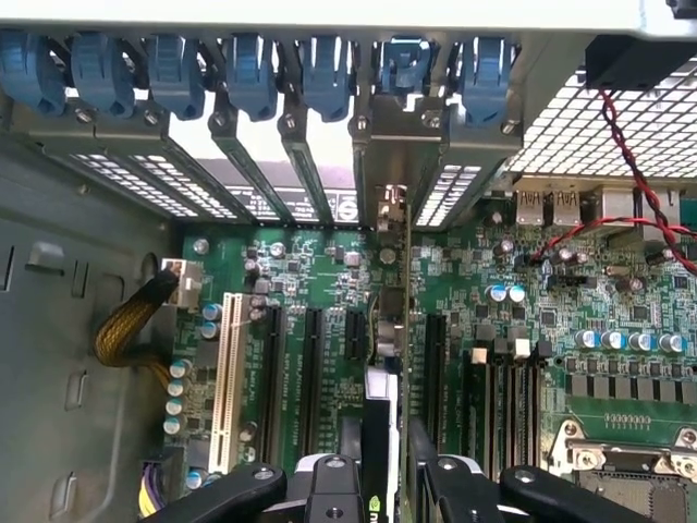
The segment joining the spot at 115,229 and the gpu at 383,414 has a length of 0.136 metres.
The segment joining the spot at 56,205 and the green motherboard at 490,328 has a length of 0.194 metres.
The segment joining the spot at 217,340 and the spot at 413,396 has a length of 0.104 metres.
The segment joining the spot at 696,151 and the spot at 69,461 has a length of 0.266 metres.
